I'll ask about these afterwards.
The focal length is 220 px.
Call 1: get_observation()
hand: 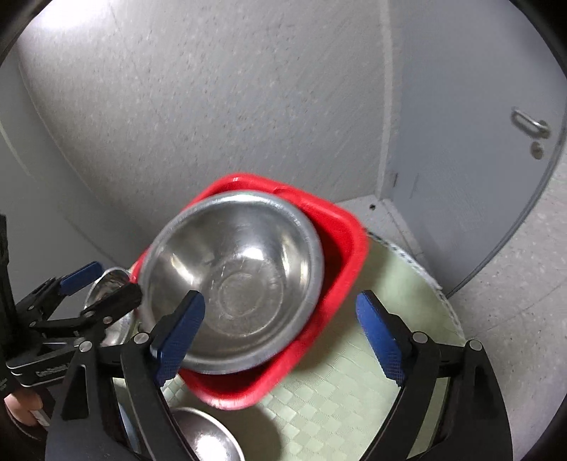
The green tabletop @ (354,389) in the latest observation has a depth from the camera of 172 mm.
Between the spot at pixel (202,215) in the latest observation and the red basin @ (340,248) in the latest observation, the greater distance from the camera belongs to the spot at pixel (202,215) in the latest observation.
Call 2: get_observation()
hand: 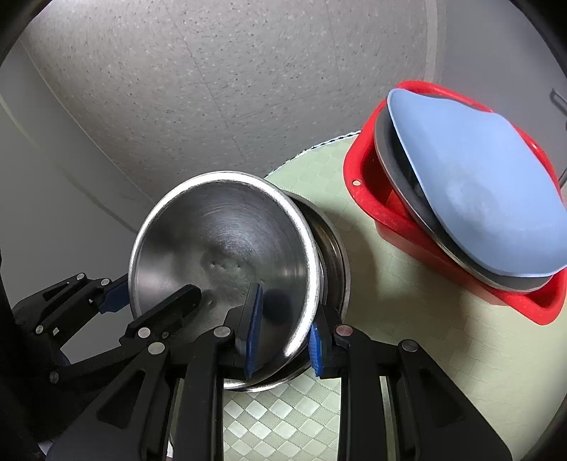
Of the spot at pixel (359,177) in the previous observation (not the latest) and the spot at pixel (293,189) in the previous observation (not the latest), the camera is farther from the spot at pixel (359,177) in the previous observation (not the latest).
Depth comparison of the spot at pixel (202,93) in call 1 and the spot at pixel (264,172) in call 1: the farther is the spot at pixel (264,172) in call 1.
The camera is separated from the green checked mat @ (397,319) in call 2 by 149 mm.
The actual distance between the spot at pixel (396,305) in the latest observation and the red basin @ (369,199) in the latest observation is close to 95 mm.
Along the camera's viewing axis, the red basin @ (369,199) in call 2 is 120 mm out.
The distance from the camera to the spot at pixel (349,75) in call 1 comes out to 796 mm.
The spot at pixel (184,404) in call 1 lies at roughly 187 mm from the camera.
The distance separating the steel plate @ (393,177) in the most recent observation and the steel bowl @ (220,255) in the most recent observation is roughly 123 mm.
